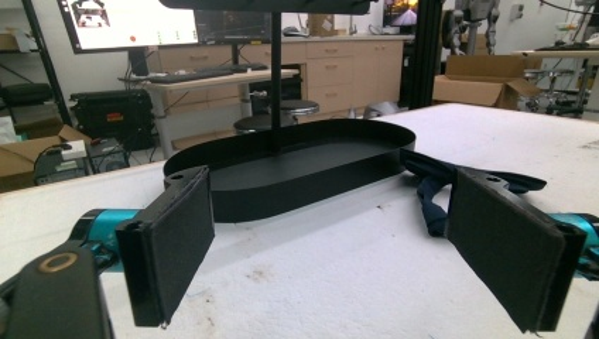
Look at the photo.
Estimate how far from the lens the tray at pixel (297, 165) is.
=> 37.6 centimetres or so.
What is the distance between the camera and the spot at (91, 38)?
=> Estimated at 135.2 centimetres.
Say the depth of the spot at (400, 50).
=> Roughly 356.7 centimetres from the viewpoint.
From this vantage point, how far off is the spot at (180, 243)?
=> Approximately 7.7 centimetres.
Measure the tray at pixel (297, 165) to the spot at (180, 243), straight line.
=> Somewhere around 30.1 centimetres.
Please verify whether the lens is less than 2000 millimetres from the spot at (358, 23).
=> No.
